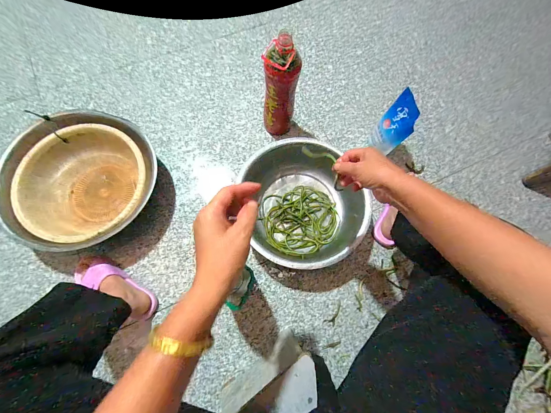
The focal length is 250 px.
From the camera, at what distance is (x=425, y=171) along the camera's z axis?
78.1cm

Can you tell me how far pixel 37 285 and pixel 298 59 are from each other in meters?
0.861

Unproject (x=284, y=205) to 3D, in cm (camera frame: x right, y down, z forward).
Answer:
(2.7, -0.2, 71.9)

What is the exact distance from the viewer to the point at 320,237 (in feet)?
2.282

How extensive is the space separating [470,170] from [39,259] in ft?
4.166

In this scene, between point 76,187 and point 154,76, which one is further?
point 154,76

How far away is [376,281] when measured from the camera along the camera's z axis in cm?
67.9

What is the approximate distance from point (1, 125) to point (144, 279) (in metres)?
0.685

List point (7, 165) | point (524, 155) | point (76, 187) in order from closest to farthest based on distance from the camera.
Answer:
point (7, 165)
point (76, 187)
point (524, 155)

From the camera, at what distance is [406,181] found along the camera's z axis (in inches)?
12.69

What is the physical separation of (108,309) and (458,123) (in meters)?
1.124

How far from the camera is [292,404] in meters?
0.388

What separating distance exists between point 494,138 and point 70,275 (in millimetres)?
1317

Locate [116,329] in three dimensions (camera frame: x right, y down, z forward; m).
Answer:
(-0.318, 0.246, 0.494)

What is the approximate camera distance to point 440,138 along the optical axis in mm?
813

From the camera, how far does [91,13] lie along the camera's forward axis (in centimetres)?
87.7

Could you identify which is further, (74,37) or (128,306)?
(74,37)

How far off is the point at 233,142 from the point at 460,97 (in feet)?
2.654

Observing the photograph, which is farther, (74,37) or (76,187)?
(74,37)

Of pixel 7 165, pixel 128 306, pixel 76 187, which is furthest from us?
pixel 76 187

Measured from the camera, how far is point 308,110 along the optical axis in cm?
83.1

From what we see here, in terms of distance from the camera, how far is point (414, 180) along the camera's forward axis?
1.043ft

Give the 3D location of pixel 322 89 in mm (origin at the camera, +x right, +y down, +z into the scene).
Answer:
(164, -405, 857)
